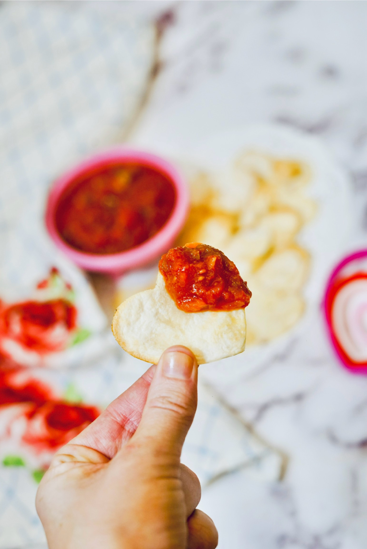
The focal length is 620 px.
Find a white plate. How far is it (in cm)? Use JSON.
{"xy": [312, 236], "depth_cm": 45.7}
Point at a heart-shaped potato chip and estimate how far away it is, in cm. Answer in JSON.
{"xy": [187, 308], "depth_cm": 32.0}
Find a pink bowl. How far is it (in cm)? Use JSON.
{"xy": [139, 250], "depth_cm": 43.1}
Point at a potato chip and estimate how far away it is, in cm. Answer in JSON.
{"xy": [176, 327], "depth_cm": 32.3}
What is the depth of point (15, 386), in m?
0.43
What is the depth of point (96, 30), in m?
0.60
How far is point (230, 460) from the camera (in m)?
0.39
